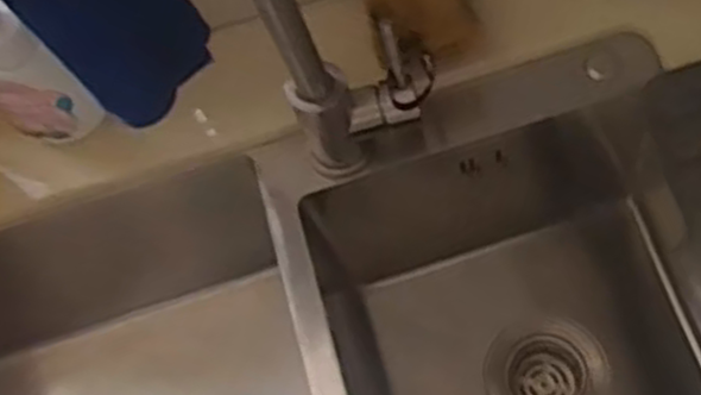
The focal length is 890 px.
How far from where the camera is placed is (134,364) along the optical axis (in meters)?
0.885

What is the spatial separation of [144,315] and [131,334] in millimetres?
21

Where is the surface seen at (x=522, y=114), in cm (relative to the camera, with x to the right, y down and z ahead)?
(14.4, -6.9, 73.2)

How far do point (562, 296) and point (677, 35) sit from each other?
0.636m

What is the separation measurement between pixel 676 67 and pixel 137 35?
0.424 metres

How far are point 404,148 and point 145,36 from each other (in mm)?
299

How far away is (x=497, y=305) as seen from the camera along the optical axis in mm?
1289

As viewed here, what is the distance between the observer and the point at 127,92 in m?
0.485

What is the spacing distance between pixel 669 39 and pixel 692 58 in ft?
0.082

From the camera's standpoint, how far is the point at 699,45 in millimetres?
687

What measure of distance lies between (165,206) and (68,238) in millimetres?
95

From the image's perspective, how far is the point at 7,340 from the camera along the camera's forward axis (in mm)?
947

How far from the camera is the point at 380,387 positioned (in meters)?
0.796

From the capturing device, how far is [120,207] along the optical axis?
0.921m

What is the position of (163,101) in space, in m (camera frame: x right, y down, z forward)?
(-0.100, -0.052, 0.507)

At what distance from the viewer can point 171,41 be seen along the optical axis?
48.6cm

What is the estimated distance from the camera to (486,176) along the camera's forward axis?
33.12 inches

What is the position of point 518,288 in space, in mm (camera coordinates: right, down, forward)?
(247, 134, 1288)
